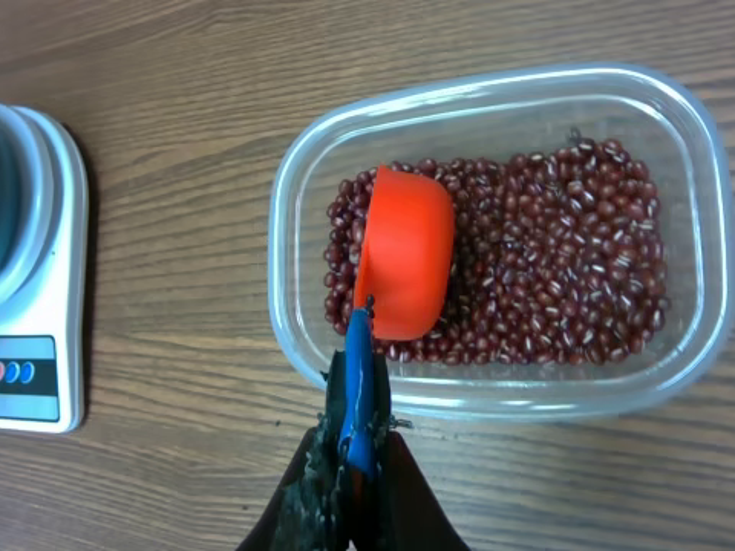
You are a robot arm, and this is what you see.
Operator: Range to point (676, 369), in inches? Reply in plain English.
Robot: The depth of point (676, 369) is 5.9in.
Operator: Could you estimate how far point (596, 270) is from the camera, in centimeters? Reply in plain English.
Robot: Point (596, 270) has a depth from the camera of 19.5cm.
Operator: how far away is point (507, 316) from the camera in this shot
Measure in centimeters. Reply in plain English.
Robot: The distance from the camera to point (507, 316) is 20.8cm.
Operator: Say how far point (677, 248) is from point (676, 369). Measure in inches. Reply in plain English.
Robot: A straight line from point (677, 248) to point (676, 369) would be 1.8in long.
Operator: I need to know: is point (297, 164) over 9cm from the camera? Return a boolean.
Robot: True
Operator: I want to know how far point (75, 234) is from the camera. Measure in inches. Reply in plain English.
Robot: Measured from the camera, point (75, 234) is 12.6in away.
